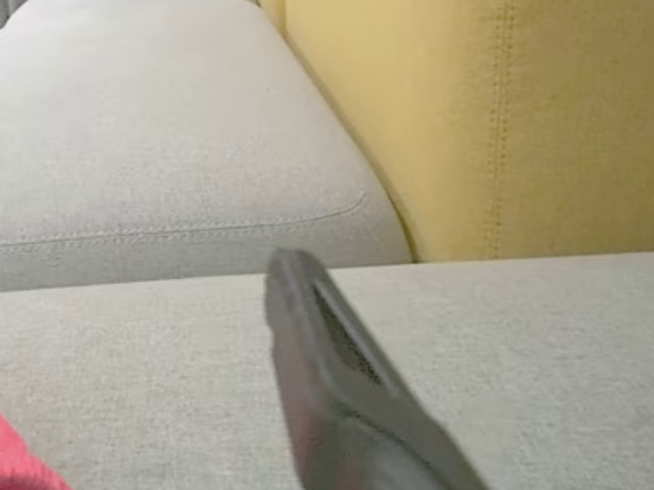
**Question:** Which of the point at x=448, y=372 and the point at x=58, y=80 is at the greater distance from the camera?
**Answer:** The point at x=58, y=80

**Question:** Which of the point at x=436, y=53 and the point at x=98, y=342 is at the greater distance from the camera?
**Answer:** The point at x=436, y=53

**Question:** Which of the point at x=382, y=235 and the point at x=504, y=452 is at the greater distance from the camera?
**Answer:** The point at x=382, y=235

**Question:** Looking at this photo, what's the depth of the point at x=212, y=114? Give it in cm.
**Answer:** 80.1 centimeters

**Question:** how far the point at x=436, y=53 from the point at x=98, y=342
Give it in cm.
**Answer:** 35.2 centimeters

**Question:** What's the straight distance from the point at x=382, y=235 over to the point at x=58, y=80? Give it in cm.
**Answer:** 48.5 centimeters

